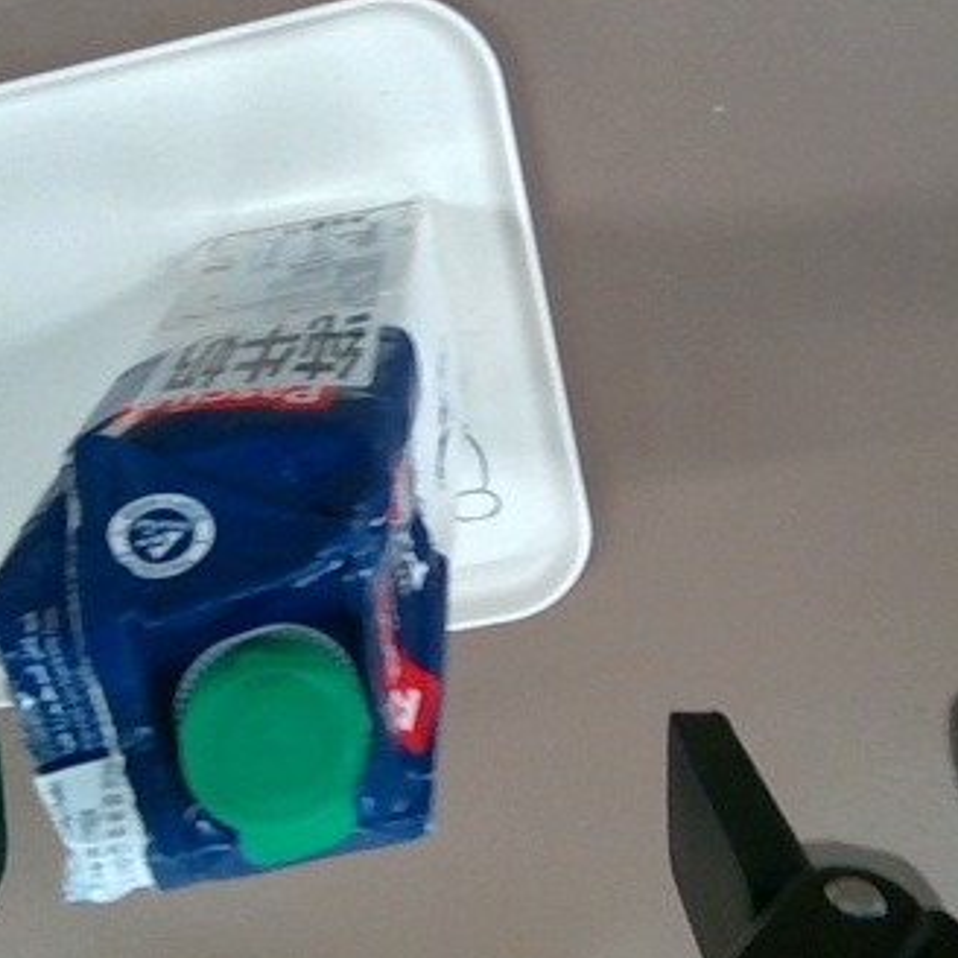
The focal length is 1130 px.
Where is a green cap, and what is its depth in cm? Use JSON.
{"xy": [270, 719], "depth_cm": 18.5}
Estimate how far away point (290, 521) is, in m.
0.198
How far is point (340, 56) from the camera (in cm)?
34.5
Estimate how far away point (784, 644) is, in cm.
41.5
